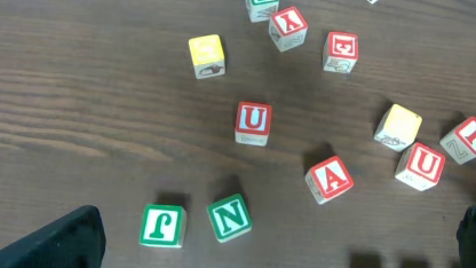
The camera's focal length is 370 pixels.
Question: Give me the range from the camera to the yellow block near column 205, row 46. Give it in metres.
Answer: 0.361

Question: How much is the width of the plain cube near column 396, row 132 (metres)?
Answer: 0.033

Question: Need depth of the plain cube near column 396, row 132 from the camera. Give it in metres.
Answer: 0.345

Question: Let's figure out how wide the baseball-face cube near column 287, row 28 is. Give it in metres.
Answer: 0.038

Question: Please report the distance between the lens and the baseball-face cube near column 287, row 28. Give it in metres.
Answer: 0.380

